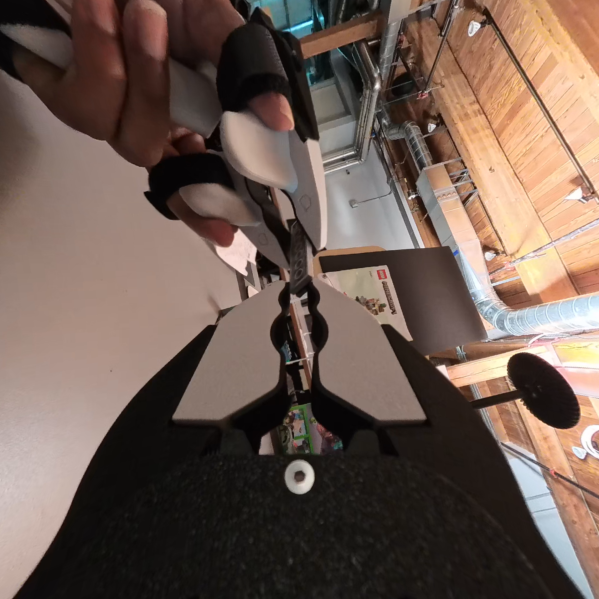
Q: The spot at (579, 463): less than 100 cm from camera? Write 1 for yes and 0 for no.
A: 0
Q: What's the depth of the spot at (194, 54) in this frame, in cm?
A: 12 cm.
Q: What's the distance to the spot at (180, 201) from the camera position, in cm?
A: 14 cm.
Q: distance from camera to the spot at (29, 316), in cm?
A: 13 cm.
Q: For the spot at (110, 322) and the spot at (325, 265), which is farther from the camera?
A: The spot at (325, 265).
Q: I'd like the distance from the camera to the spot at (536, 321). Use cm.
A: 222 cm.
